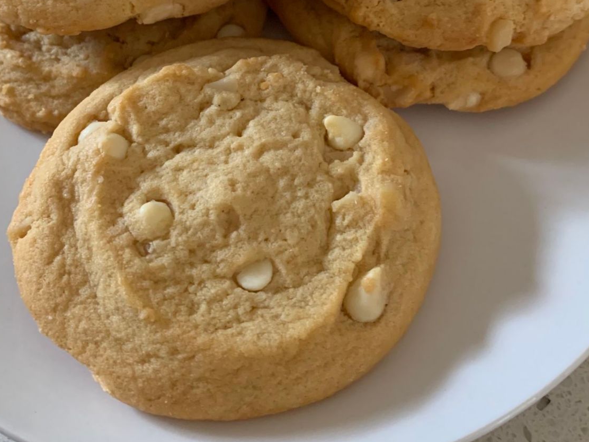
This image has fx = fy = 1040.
Estimate the distance that separates the cookie at (x=225, y=232) and the white chocolate chip at (x=366, y=297).
Around 2.9 cm.

Estimate the distance that separates point (x=568, y=191) and point (x=142, y=136).
Around 8.8 cm.

Estimate the distance that separates point (x=398, y=351) and point (x=535, y=85).
Around 6.6 cm.

Estimate the distance from the camera to the cookie at (x=225, y=232).
Around 19.5 cm.

